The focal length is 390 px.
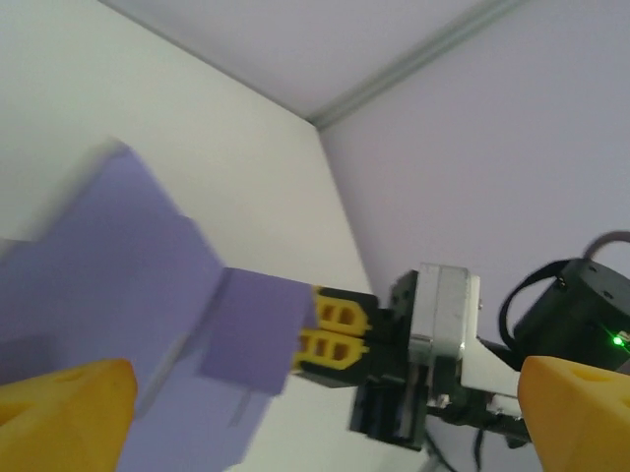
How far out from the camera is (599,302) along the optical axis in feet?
0.63

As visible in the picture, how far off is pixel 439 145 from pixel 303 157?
0.898 feet

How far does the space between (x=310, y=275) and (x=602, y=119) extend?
1.797 ft

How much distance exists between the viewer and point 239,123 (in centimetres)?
62.7

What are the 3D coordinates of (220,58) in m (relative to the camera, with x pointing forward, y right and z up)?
(0.643, -0.154, 0.298)

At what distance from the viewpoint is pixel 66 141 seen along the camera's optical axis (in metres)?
0.36

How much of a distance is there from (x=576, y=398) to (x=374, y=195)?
2.556 ft

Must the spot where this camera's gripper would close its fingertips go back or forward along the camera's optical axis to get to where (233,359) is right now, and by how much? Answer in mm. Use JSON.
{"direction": "forward", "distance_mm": 57}

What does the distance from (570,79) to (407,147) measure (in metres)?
0.30

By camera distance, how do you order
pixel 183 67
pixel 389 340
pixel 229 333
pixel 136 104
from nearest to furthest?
pixel 229 333 < pixel 389 340 < pixel 136 104 < pixel 183 67

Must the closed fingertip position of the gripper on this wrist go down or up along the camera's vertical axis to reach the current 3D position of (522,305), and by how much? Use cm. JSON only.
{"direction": "down", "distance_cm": 8.4}

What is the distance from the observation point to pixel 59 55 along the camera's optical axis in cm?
38.8

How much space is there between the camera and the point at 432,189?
0.77 metres

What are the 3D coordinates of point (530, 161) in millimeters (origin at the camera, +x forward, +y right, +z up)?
(685, 390, 133)

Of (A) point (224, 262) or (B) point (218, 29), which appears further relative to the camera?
(B) point (218, 29)

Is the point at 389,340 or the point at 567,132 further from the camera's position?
the point at 567,132

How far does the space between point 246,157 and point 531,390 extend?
559mm

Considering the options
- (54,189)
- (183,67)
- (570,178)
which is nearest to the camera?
(54,189)

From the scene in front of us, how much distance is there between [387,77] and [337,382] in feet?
2.46

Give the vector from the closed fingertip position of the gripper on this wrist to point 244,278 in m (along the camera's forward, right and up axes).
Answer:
(0.075, -0.031, 0.016)

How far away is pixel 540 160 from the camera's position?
26.60 inches

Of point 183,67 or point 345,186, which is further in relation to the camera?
point 345,186

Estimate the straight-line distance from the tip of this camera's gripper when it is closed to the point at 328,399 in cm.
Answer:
47.9

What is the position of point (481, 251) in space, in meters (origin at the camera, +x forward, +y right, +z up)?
(0.718, 0.317, -0.028)

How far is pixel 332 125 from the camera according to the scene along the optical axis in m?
0.90

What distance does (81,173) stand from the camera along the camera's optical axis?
0.36 metres

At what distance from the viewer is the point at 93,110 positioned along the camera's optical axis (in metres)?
0.40
